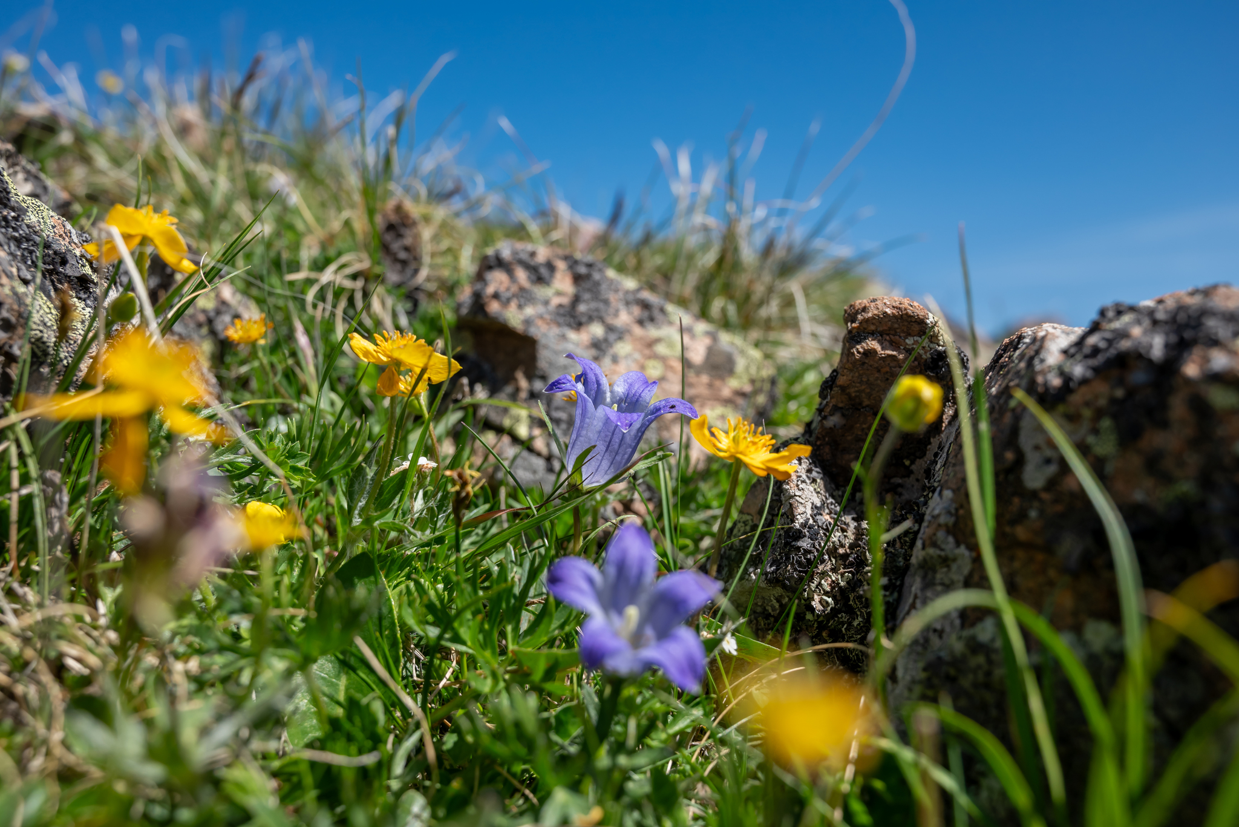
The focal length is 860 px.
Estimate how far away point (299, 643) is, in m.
0.16
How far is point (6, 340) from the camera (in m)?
0.19
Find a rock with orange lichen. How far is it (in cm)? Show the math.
Pixel: (824, 490)
Endpoints: (780, 639), (910, 300)
Size in pixels = √((910 − 780)² + (639 − 300)²) = 363 px
Real size ≈ 10.5 cm
Depth = focal length × real size ÷ size in pixels = 860 × 10.5 ÷ 363 = 24.9 cm
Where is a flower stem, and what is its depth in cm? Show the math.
Pixel: (878, 532)
Endpoints: (875, 659), (892, 425)
Size in pixels = √((892 − 875)² + (659 − 425)²) = 235 px
Real size ≈ 4.6 cm
Depth = focal length × real size ÷ size in pixels = 860 × 4.6 ÷ 235 = 16.8 cm
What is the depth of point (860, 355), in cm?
25.5
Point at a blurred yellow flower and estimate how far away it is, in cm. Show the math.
Pixel: (139, 387)
Endpoints: (25, 399), (203, 385)
Size in pixels = √((203 − 25)² + (399 − 385)²) = 179 px
Real size ≈ 3.4 cm
Depth = focal length × real size ÷ size in pixels = 860 × 3.4 ÷ 179 = 16.3 cm
